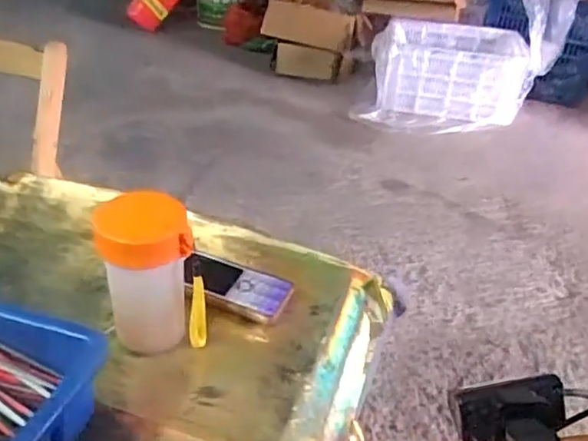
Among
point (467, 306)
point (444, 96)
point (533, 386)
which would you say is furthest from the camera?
point (444, 96)

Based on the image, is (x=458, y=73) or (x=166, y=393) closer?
(x=166, y=393)

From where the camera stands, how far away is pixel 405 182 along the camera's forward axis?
195.5cm

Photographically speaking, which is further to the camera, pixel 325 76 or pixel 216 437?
pixel 325 76

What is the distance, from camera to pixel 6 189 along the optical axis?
0.711 metres

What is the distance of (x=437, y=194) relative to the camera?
6.275 feet

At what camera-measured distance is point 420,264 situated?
153.5 centimetres

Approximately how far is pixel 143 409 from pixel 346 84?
217.5 centimetres

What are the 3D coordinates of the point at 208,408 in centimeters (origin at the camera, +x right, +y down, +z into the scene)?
(-7.0, 15.3, 48.9)

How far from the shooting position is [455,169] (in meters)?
2.041

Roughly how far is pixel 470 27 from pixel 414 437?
180.2 centimetres

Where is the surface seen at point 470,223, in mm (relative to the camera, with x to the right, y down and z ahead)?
(503, 8, 1709)

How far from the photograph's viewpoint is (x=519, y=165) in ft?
6.783

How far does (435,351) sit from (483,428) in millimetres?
943

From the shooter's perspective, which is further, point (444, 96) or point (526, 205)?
point (444, 96)

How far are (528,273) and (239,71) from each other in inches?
61.51

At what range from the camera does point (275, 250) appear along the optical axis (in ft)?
2.161

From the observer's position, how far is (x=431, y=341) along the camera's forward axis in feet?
4.289

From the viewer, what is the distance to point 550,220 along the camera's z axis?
68.67 inches

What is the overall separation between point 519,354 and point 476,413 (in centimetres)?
103.2

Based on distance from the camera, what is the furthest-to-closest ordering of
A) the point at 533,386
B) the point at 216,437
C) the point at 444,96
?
the point at 444,96 → the point at 216,437 → the point at 533,386

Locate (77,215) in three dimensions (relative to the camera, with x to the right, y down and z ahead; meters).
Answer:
(-0.247, -0.006, 0.684)

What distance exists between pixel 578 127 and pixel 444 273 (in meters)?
1.177
